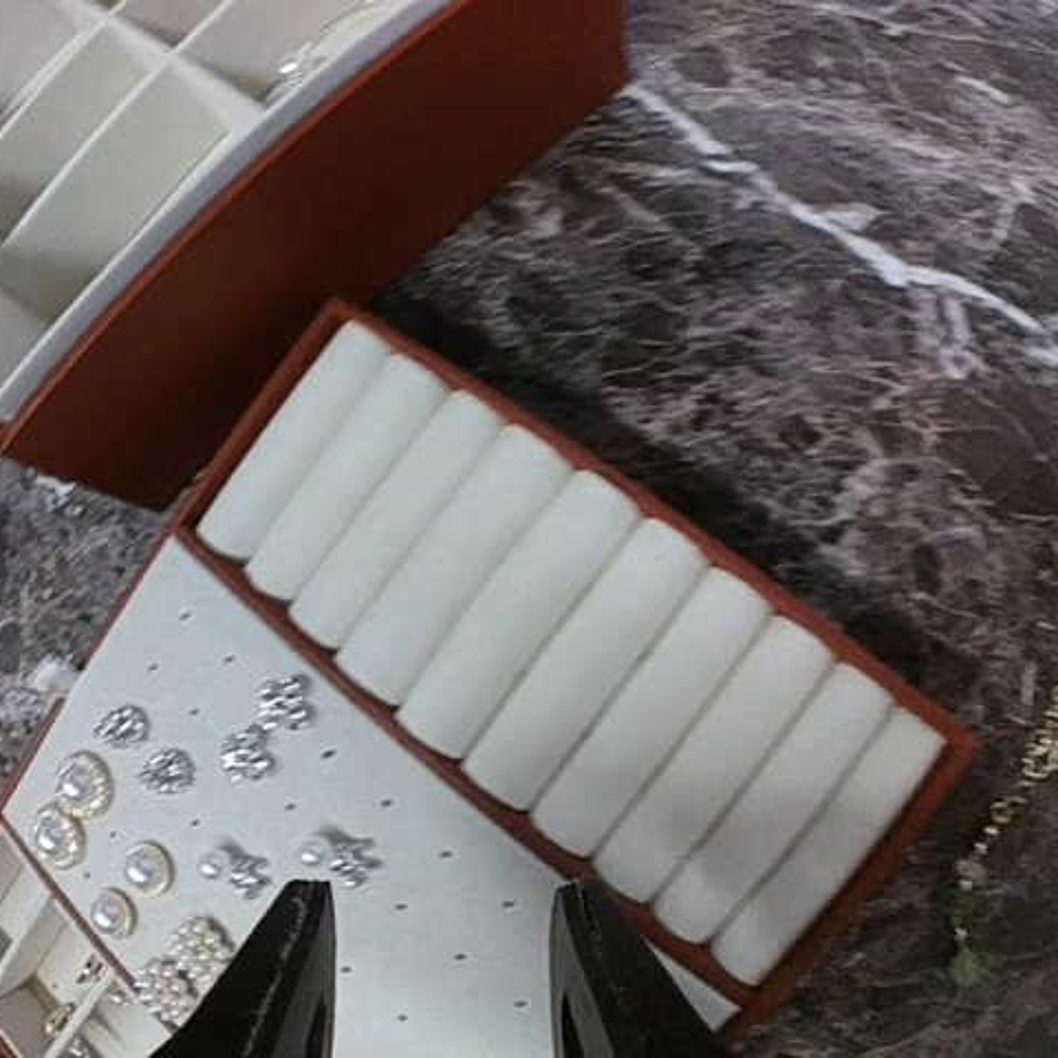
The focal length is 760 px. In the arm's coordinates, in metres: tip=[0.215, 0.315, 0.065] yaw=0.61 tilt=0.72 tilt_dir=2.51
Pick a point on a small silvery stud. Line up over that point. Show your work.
Small silvery stud: at (124, 728)
Spot straight below the gripper: (495, 864)
Gap right in the picture ≈ -0.080 m
Gap up in the picture ≈ 0.022 m
Picture right, in the arm's axes = (cos(yaw), sin(yaw)) = (cos(0.61), sin(0.61)) = (0.820, 0.573)
Picture up, in the arm's axes = (-sin(yaw), cos(yaw)) = (-0.573, 0.820)
Move = gap right · picture right + gap up · picture up = -0.080 · (0.820, 0.573) + 0.022 · (-0.573, 0.820) = (-0.078, -0.028) m
Target = tip + move = (0.215, 0.315) + (-0.078, -0.028) = (0.137, 0.287) m
Length of the move = √((-0.078)² + (-0.028)²) = 0.083 m
Lined up before moving (within 0.02 m)? 0.083 ≥ 0.02, so no
